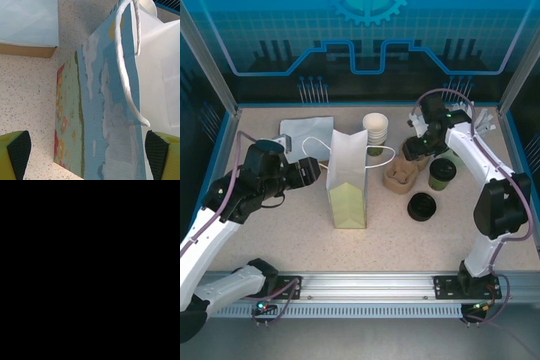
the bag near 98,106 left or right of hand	right
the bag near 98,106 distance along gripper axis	10 cm
